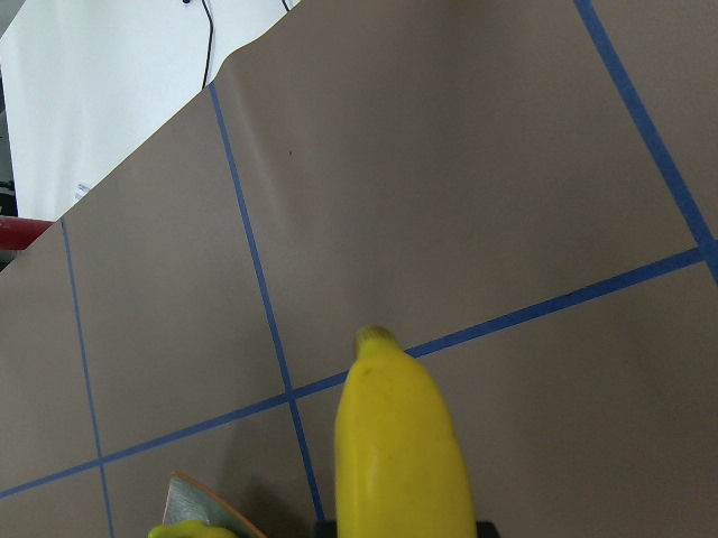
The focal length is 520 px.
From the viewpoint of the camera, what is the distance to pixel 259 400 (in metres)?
0.583

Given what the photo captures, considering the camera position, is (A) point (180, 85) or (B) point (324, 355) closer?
(B) point (324, 355)

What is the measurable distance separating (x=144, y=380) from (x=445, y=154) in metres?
0.519

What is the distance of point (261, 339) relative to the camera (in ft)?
1.918

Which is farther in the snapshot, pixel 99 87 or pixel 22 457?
pixel 99 87

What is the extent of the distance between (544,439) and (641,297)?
13.1cm

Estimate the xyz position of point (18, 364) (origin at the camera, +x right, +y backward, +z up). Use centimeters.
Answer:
(-61.9, -93.7, -17.8)

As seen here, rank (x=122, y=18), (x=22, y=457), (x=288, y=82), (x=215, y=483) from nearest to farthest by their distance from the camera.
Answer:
(x=288, y=82), (x=215, y=483), (x=22, y=457), (x=122, y=18)

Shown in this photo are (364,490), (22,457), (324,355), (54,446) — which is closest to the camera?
(364,490)

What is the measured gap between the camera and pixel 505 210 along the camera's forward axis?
42.9 cm

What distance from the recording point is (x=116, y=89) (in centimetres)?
98.3

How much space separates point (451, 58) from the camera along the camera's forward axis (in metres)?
0.462

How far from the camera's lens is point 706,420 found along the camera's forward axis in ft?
1.127

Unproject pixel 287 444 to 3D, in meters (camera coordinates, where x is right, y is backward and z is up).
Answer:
(-0.077, -0.556, -0.191)

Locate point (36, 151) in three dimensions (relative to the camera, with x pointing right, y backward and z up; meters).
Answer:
(-0.729, -1.165, 0.261)

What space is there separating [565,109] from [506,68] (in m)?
0.064

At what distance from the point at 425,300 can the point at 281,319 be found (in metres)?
0.180

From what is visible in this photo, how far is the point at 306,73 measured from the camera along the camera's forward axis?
560 mm

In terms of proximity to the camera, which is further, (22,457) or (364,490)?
(22,457)

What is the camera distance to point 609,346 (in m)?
0.380

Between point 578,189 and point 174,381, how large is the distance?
536mm

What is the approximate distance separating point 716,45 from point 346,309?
1.191 feet

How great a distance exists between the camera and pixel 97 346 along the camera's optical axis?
78.7 cm
